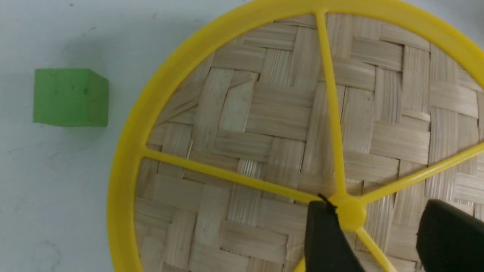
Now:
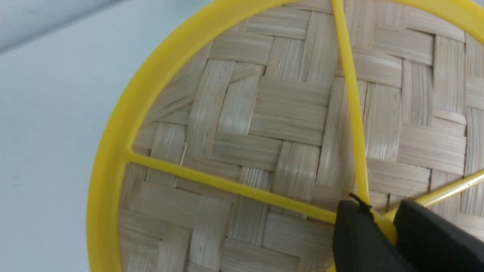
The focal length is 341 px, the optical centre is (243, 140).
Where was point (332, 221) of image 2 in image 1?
moved
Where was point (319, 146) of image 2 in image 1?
moved
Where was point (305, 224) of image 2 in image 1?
moved
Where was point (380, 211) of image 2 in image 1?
moved
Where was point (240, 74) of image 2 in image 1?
moved
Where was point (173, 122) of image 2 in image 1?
moved
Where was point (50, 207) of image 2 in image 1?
out of view
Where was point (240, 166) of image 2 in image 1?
moved
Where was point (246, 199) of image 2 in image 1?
moved
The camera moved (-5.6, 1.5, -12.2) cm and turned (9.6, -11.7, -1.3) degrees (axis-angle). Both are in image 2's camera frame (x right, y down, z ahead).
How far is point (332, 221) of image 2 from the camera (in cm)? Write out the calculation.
Same point in image 1: it moved, so can't triangulate
Depth ≈ 11.9 cm
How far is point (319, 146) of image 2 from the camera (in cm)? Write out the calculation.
Same point in image 1: it moved, so can't triangulate
Depth ≈ 12.4 cm
